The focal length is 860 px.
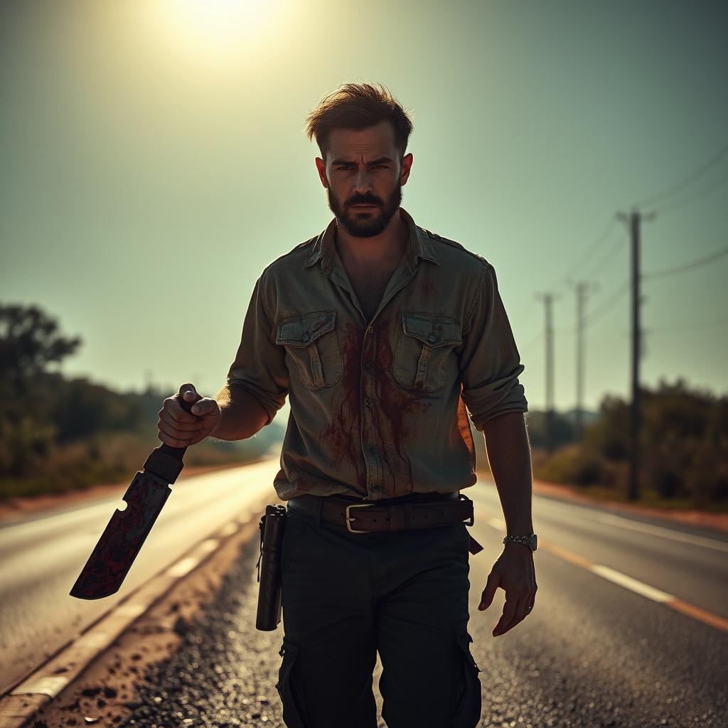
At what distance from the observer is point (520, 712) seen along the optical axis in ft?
14.2

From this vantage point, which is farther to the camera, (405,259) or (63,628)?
(63,628)

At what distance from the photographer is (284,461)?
2.87 meters

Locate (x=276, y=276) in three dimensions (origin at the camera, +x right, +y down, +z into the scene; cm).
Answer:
(-31, -31, 303)

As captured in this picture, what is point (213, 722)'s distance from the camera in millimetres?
4164

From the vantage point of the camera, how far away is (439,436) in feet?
9.05

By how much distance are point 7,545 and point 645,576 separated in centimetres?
841

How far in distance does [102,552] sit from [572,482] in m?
39.3

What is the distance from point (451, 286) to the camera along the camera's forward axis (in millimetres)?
2867

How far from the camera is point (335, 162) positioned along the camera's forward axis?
2807 mm

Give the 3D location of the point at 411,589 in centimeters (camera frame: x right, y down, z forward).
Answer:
(15, 68, 259)

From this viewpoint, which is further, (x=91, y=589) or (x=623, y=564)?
(x=623, y=564)

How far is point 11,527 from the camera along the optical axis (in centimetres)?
1489

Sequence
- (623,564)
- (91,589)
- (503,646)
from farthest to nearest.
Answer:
(623,564)
(503,646)
(91,589)

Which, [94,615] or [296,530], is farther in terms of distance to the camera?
[94,615]

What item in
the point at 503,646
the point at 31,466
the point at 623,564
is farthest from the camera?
the point at 31,466

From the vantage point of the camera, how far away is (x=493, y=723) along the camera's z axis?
4.17 metres

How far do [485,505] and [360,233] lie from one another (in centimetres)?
1836

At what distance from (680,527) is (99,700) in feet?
44.6

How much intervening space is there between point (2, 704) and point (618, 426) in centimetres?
4539

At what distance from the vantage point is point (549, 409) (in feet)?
177

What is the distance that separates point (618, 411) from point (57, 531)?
38715mm

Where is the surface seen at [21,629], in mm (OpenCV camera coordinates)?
(-2482, 1926, 6215)
